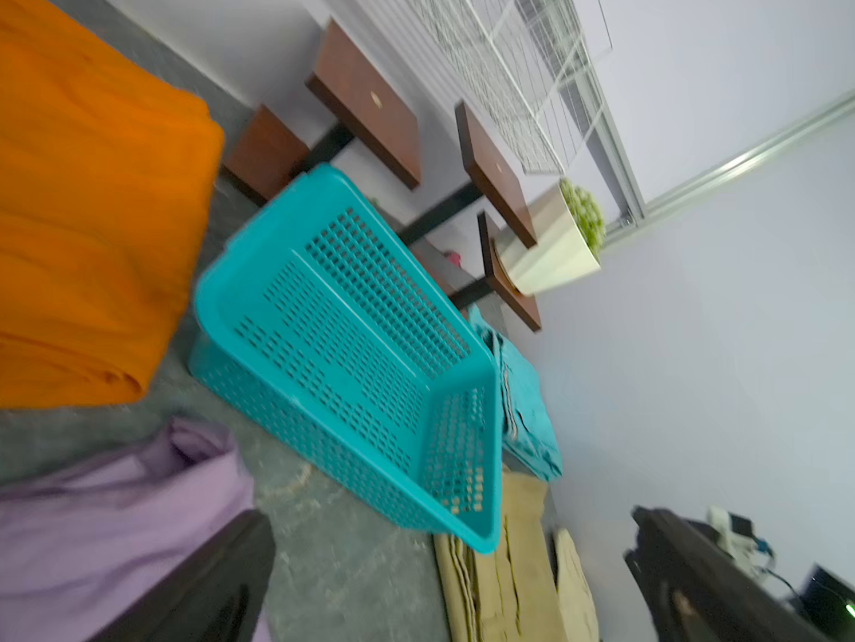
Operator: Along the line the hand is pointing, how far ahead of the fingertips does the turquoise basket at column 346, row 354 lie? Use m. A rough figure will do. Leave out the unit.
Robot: 0.35
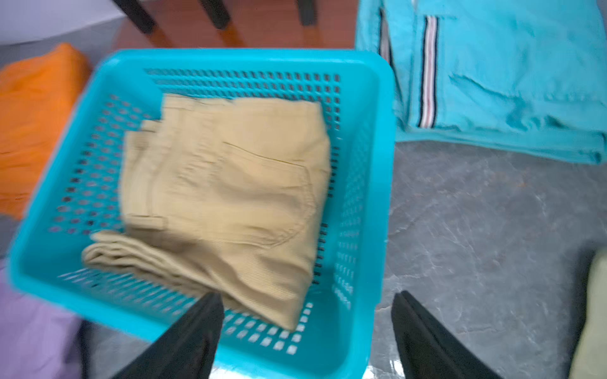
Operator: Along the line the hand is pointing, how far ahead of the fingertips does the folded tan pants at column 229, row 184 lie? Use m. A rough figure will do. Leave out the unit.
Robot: 0.16
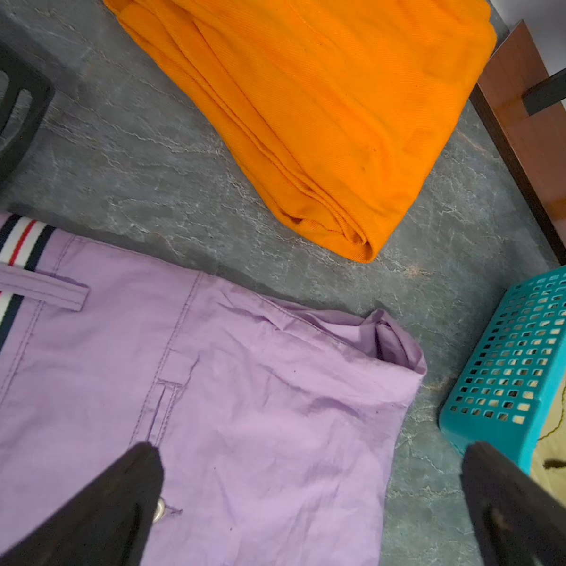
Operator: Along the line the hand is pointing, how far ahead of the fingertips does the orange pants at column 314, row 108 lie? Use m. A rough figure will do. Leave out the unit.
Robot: 0.21
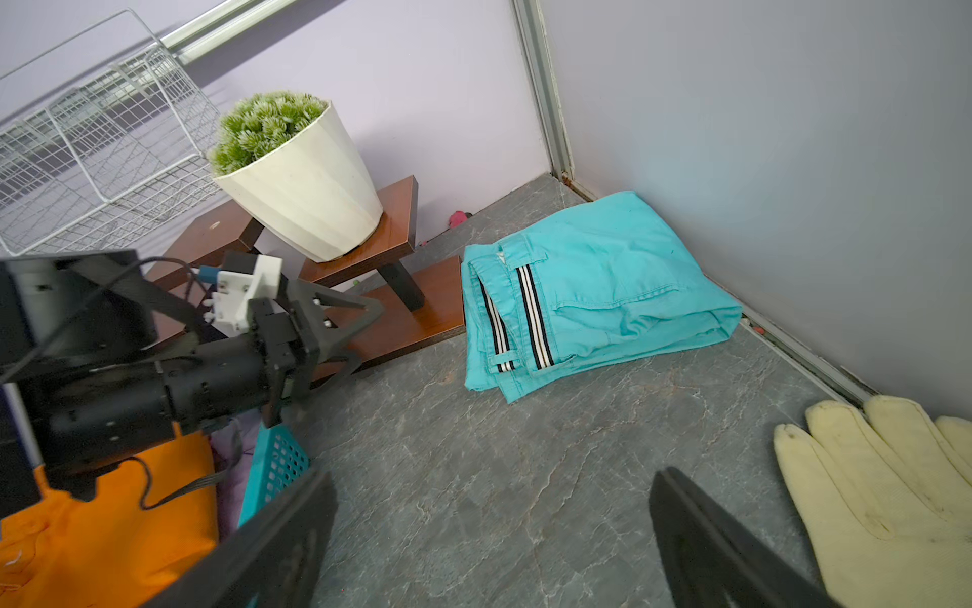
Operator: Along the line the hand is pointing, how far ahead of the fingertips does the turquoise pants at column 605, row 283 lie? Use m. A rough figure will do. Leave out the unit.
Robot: 0.31
